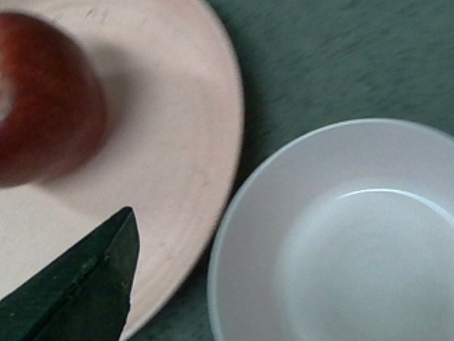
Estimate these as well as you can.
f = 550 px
**Determine if the end effector, advanced 20 centimetres along its pointing direction, would still be short of the apple. True or false?**
false

**Left or right: where is the apple relative to the jaws?**
left

